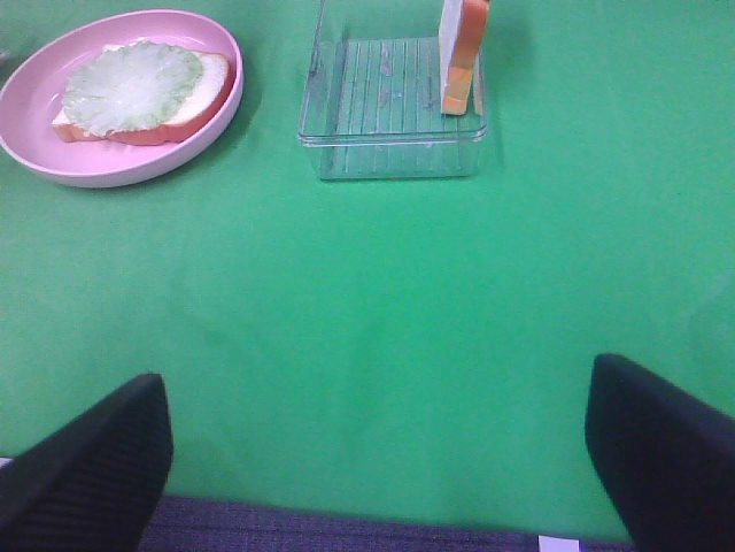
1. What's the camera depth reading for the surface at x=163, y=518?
roughly 306 millimeters
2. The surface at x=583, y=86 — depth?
roughly 463 millimeters
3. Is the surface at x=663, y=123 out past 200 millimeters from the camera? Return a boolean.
true
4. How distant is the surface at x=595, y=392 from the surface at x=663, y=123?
roughly 383 millimeters
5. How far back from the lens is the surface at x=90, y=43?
roughly 539 millimeters
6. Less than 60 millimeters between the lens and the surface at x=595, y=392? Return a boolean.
false
